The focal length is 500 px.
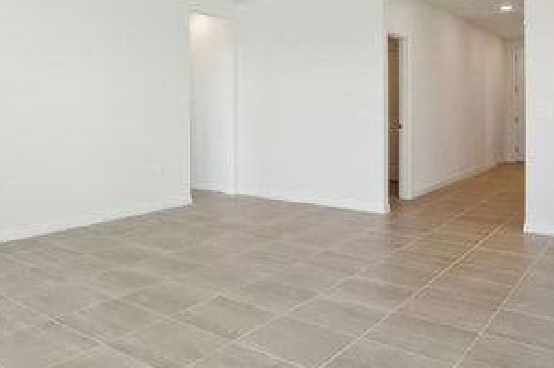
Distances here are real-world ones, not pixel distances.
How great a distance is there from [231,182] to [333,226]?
229cm

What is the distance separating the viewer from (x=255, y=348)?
2735mm

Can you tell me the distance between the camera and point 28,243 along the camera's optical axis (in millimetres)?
4451

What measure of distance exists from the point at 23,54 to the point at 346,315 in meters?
3.63

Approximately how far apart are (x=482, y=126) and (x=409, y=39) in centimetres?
397

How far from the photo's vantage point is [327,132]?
6.49m

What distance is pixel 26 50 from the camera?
441cm

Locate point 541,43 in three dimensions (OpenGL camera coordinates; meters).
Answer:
(2.50, 1.39, -5.17)

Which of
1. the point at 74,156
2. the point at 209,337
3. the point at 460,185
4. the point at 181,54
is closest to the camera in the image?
the point at 209,337

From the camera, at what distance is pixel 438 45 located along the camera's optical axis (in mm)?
7820

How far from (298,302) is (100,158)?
117 inches

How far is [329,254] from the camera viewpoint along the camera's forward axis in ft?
14.7

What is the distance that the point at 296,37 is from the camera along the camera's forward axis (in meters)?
6.59

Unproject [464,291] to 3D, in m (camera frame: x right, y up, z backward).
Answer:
(1.20, -0.68, -3.72)

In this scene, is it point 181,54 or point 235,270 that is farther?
point 181,54

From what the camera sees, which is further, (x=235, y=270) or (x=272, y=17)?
(x=272, y=17)

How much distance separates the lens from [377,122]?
6.12 metres

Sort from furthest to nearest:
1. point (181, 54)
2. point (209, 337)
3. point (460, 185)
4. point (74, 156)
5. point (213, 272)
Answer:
point (460, 185) → point (181, 54) → point (74, 156) → point (213, 272) → point (209, 337)

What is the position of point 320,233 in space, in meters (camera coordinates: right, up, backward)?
(0.38, -0.46, -5.16)

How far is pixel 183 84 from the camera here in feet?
20.6

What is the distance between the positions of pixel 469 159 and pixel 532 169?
412 centimetres

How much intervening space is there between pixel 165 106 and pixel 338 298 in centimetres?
355

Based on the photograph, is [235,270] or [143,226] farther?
[143,226]
